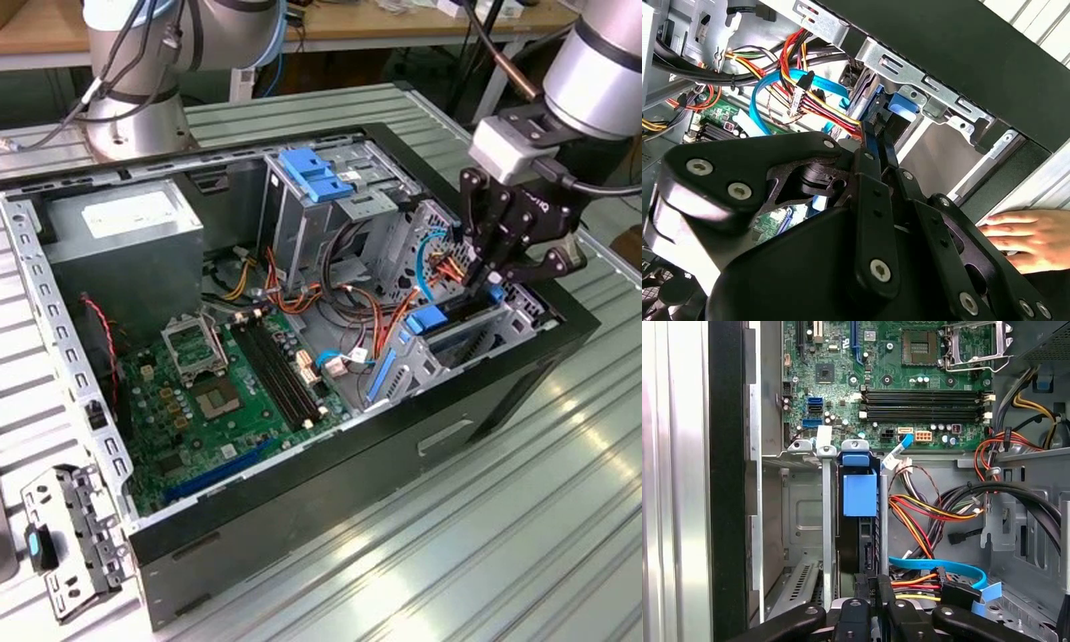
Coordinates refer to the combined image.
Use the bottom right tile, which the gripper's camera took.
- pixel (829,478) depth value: 17 centimeters.
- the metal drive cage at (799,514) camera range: 32 centimeters.
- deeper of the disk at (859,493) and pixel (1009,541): Pixel (1009,541).
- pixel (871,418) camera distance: 30 centimeters.
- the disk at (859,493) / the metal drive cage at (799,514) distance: 17 centimeters.
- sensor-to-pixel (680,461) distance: 32 centimeters.
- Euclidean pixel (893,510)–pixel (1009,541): 12 centimeters.
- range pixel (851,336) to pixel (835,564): 25 centimeters.
